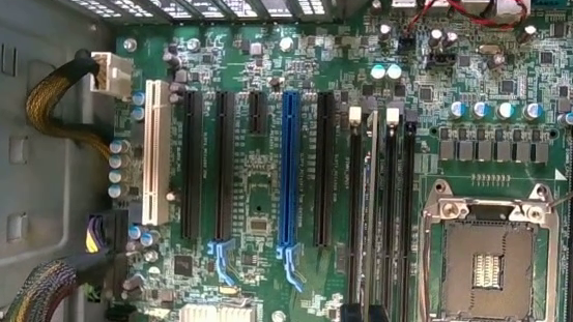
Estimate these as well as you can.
Input: Planning a pinch grasp on the empty CPU socket: how wide is it? Answer in a sentence.
Output: I'd put it at 48 millimeters.
Input: How far away from the viewer does the empty CPU socket sit? Tell me briefly.
Output: About 234 millimeters from the camera.
Input: Work out how far the green motherboard is from the camera's viewpoint. Tell me briefly.
Output: 250 millimeters.
